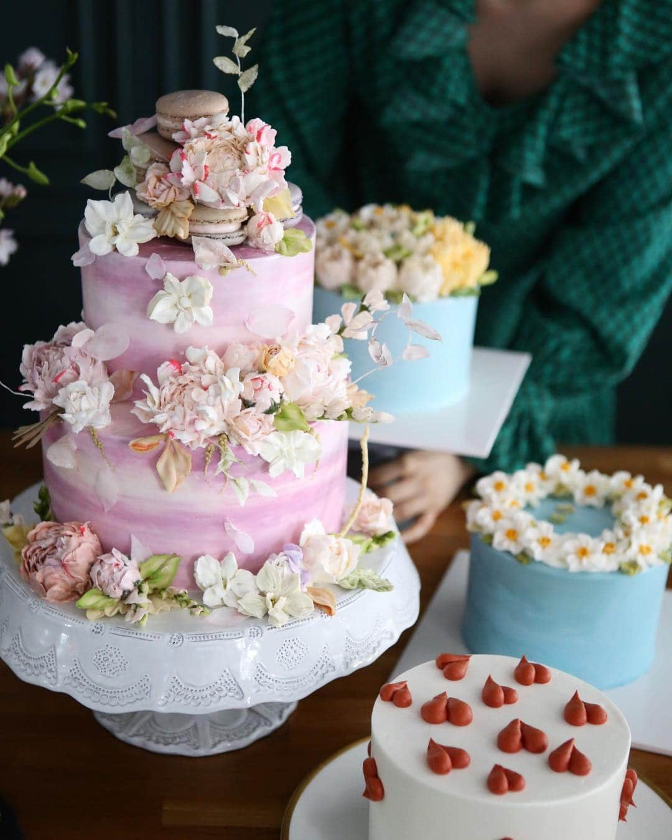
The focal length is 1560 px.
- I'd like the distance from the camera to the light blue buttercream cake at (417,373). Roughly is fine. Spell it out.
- one hundred thirty-three centimetres
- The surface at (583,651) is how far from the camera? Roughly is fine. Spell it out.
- one hundred eighteen centimetres
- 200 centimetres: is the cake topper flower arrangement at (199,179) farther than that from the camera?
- nope
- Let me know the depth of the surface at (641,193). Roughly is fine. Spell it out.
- one hundred forty-eight centimetres
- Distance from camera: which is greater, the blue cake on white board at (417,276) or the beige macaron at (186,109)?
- the blue cake on white board
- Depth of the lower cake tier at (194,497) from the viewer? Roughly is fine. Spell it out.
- ninety-nine centimetres
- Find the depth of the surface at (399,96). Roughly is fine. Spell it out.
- one hundred fifty-three centimetres
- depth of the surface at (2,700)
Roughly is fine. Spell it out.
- one hundred fifteen centimetres
